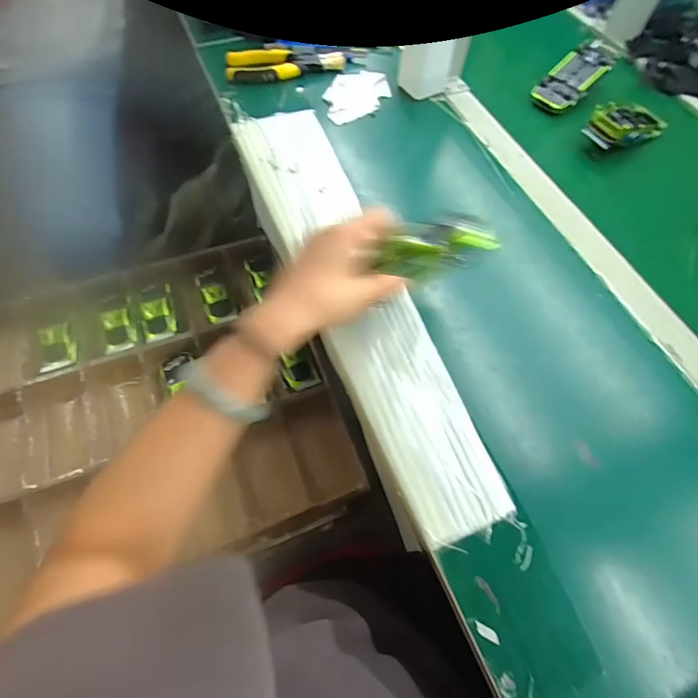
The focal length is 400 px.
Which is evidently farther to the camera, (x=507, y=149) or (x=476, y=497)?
(x=507, y=149)

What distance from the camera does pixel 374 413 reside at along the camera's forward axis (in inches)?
14.12

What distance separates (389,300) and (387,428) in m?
0.13

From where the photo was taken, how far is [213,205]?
0.84 m

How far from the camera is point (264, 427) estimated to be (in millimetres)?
578

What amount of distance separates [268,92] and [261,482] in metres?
0.54

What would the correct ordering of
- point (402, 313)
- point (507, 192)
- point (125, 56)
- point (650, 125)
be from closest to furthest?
point (402, 313) < point (507, 192) < point (650, 125) < point (125, 56)

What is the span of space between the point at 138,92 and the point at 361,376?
92.5 cm

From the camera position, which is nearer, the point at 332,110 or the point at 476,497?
the point at 476,497

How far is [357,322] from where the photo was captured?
15.68 inches

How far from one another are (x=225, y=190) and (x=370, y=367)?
0.65 meters

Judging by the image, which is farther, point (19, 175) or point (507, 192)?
point (19, 175)

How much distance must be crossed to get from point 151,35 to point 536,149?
2.713 feet

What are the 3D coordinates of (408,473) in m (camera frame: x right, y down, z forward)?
(0.049, 0.103, 0.334)

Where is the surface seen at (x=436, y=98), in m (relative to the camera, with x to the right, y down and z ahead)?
(0.126, -0.363, 0.583)

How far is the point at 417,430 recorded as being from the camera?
0.35 m

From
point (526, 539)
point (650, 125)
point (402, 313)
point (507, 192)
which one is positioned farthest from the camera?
point (650, 125)

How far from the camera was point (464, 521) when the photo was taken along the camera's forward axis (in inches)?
12.60

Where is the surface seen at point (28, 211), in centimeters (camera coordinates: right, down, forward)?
(-71.9, -30.8, 90.3)

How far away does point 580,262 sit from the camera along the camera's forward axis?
0.45m

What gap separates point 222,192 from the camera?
844 mm

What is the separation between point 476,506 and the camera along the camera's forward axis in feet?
1.07

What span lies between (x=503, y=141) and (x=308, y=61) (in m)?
0.30
